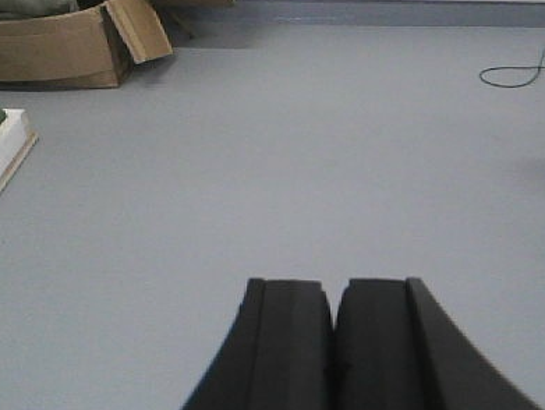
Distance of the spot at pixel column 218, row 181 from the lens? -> Maybe 1.76m.
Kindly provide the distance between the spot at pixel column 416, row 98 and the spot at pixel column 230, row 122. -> That's roughly 0.58m.
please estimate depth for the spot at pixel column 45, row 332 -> Maybe 1.37m.
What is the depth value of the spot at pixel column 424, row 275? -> 1.44m or so.
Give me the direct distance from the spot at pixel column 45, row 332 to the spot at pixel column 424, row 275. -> Best guess: 0.75m.
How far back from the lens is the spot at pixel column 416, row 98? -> Estimated at 2.09m.
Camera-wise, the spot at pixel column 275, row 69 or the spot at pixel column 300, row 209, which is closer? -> Going with the spot at pixel column 300, row 209.
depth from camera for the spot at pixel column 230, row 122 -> Estimated at 2.00m.
